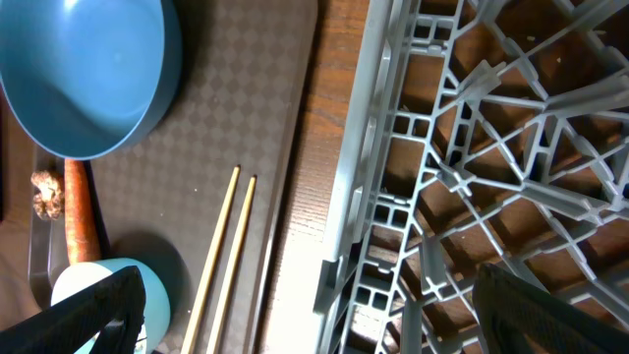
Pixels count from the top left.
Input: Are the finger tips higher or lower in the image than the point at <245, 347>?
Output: In the image, the finger tips appear higher than the point at <245, 347>.
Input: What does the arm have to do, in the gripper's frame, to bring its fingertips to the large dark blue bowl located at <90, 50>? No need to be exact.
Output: To get to the large dark blue bowl located at <90, 50>: 9 inches to the left, 2 inches up and 11 inches forward.
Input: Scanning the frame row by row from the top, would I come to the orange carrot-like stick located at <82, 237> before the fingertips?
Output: Yes.
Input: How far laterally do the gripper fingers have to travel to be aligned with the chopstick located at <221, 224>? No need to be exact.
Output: Around 3 inches to the left.
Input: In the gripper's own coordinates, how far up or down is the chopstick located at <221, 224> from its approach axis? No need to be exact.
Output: For the arm to point straight at the chopstick located at <221, 224>, its up/down shift in the tool frame is 4 inches down.
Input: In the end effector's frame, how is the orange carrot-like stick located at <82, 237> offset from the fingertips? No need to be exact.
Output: The fingertips will meet the orange carrot-like stick located at <82, 237> after a gripper-frame move of 10 inches to the left, 5 inches down and 8 inches forward.
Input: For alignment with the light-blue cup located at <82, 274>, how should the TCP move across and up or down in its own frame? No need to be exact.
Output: The sideways and vertical offset from the gripper's axis to the light-blue cup located at <82, 274> is 8 inches to the left and 5 inches down.
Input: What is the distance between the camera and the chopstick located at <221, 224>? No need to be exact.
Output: 12 inches from the camera.
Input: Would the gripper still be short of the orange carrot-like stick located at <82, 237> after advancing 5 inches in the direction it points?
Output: Yes
